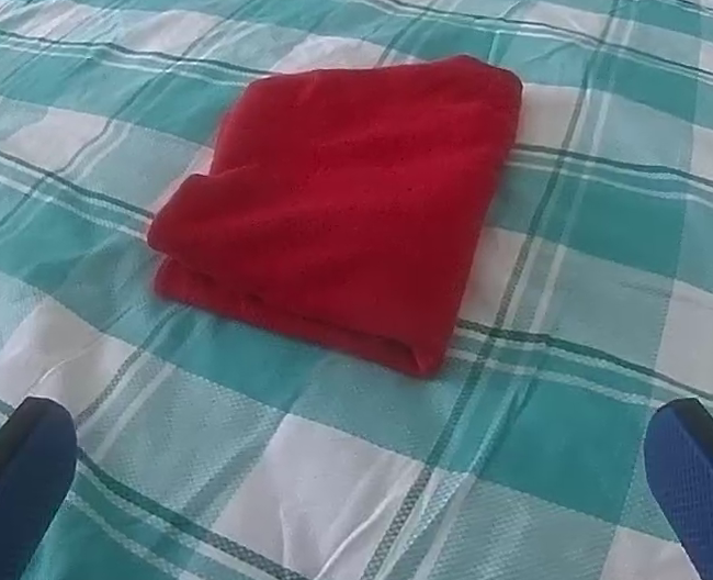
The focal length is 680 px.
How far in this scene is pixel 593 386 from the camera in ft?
1.13

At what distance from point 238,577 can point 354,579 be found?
51mm

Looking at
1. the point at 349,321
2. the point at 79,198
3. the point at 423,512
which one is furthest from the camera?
the point at 79,198

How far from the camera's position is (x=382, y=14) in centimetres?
61.1

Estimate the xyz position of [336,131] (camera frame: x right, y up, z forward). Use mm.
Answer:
(-14, 109, 459)

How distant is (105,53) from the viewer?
1.962ft

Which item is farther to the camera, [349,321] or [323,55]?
[323,55]

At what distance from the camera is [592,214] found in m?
0.43

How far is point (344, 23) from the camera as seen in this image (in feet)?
1.97

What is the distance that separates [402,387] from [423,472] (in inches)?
2.10

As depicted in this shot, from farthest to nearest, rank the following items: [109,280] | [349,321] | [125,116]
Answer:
[125,116]
[109,280]
[349,321]

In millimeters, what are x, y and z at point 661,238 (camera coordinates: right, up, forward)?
(201, 30, 412)

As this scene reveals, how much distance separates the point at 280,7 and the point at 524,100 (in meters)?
0.27

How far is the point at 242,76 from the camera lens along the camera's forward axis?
1.793ft

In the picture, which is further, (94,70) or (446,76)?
(94,70)

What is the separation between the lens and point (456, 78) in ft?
1.63

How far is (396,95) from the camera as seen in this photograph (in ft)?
1.61

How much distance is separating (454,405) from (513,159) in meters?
0.21

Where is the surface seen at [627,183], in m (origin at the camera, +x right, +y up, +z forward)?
(0.192, 0.071, 0.445)

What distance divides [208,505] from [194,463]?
0.03 metres

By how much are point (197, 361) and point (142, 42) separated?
15.06 inches

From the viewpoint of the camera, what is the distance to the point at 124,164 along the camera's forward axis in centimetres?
48.6

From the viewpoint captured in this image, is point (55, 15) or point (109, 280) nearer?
point (109, 280)
